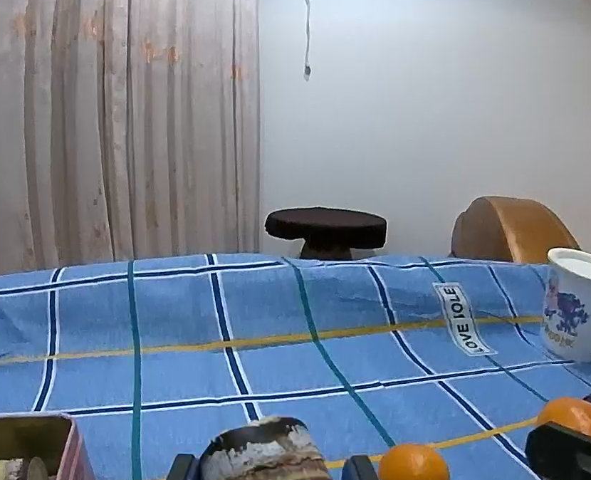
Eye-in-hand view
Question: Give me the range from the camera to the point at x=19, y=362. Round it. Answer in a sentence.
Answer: The depth of the point at x=19, y=362 is 31cm.

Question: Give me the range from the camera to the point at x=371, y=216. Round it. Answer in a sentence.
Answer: The depth of the point at x=371, y=216 is 230cm.

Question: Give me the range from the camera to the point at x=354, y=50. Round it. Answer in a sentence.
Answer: The depth of the point at x=354, y=50 is 246cm.

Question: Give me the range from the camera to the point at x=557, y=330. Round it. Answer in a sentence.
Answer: The depth of the point at x=557, y=330 is 38cm.

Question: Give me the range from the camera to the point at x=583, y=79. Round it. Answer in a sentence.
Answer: The depth of the point at x=583, y=79 is 212cm.

